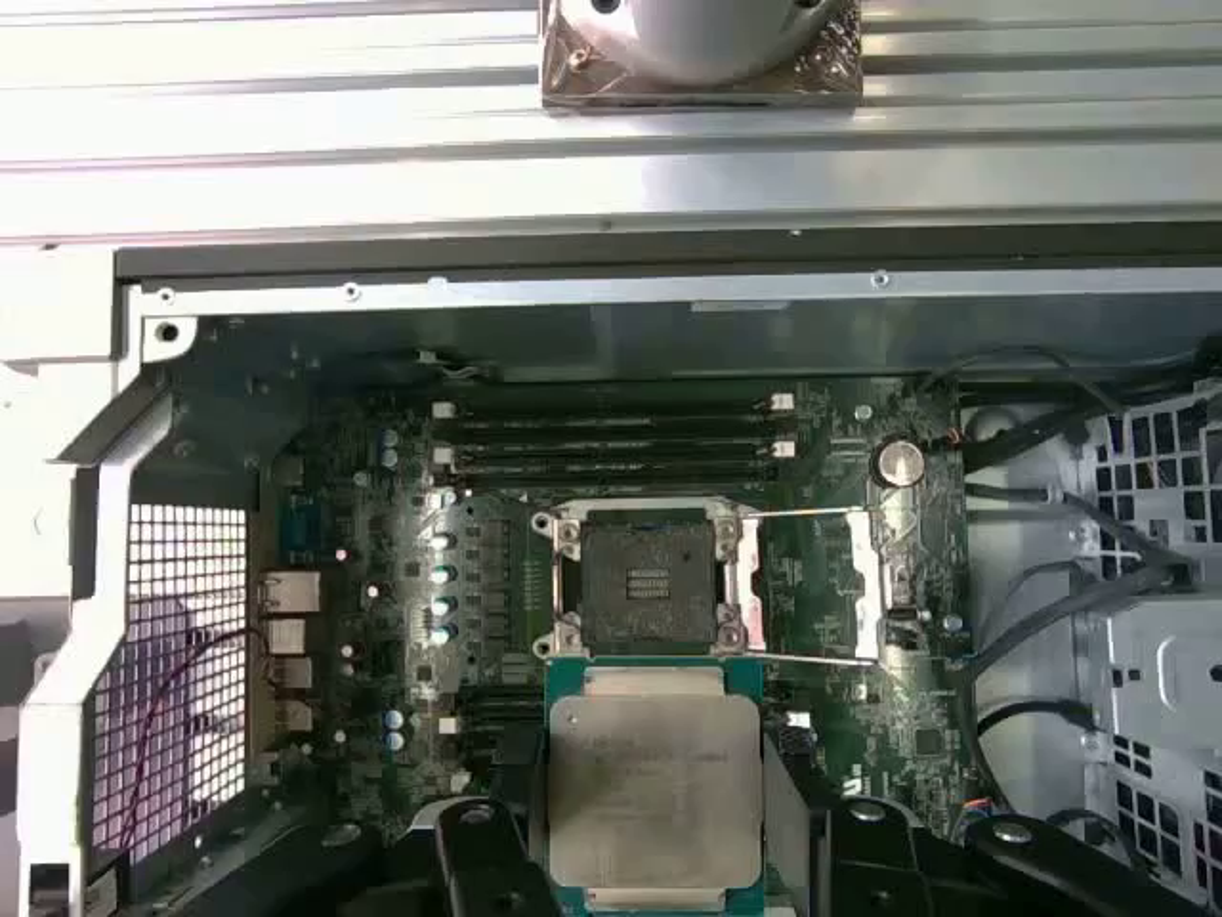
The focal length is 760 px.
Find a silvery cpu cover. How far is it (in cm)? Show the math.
Pixel: (613, 52)
Endpoints: (543, 53), (860, 53)
Span in pixels = 860 − 543 = 317 px
Actual span ≈ 15.5 cm
Distance from the camera = focal length × actual span / span in pixels = 760 × 15.5 / 317 = 37.2 cm
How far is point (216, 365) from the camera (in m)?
0.235
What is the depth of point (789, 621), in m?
0.336
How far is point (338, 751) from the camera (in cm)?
33.4
